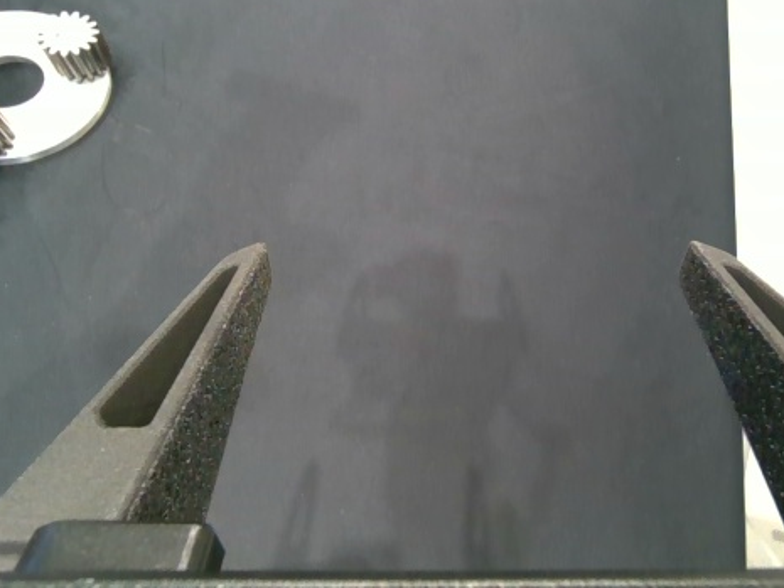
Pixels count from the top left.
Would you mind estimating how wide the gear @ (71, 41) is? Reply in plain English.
Probably around 1.6 inches.
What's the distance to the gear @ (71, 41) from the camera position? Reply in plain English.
15.4 inches.
